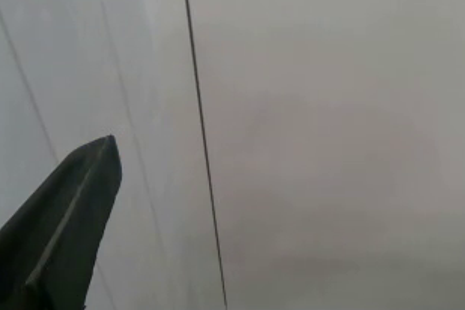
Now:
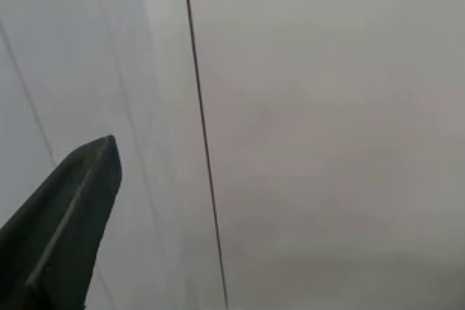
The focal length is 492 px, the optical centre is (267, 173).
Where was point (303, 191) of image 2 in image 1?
[301, 192]
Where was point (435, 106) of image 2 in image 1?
[432, 106]
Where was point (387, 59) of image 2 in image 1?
[384, 60]
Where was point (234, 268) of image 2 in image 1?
[233, 269]
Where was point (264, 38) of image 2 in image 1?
[262, 39]
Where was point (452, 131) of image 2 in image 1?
[449, 131]
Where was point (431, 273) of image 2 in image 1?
[429, 273]
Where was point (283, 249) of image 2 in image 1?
[282, 249]
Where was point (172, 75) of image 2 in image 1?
[171, 76]
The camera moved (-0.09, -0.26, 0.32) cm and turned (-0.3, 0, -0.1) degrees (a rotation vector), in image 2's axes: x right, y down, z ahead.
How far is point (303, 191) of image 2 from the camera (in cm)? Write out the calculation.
In image 1: (301, 192)
Lens distortion: small
With the camera's turn undone = (301, 192) rotated by (0.3, 0, 0.1) degrees = (301, 189)
Shift in x = 301 − 303 = -2 px, too small to triangulate
Estimated depth ≈ 51.4 cm
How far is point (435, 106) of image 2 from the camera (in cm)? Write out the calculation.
In image 1: (432, 106)
Lens distortion: small
With the camera's turn undone = (432, 106) rotated by (0.3, 0, 0.1) degrees = (432, 104)
Shift in x = 432 − 435 = -3 px, too small to triangulate
Estimated depth ≈ 44.2 cm
